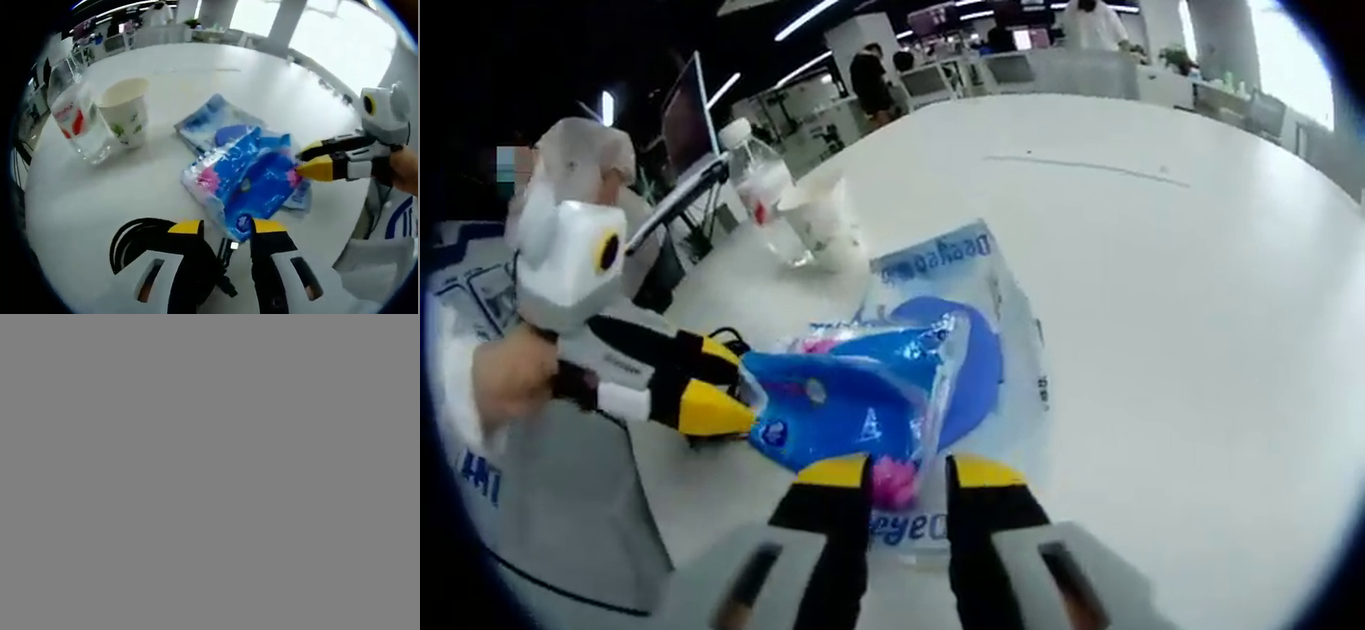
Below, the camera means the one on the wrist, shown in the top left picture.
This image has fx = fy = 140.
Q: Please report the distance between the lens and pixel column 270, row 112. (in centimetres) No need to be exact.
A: That's 29 cm.
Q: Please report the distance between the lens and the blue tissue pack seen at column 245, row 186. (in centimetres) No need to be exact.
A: That's 15 cm.
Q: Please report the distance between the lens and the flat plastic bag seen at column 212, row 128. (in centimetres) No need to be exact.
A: That's 20 cm.
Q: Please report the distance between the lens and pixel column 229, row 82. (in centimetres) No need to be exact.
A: That's 33 cm.
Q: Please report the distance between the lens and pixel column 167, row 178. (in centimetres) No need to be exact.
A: That's 16 cm.
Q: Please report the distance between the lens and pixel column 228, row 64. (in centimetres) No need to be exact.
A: That's 44 cm.
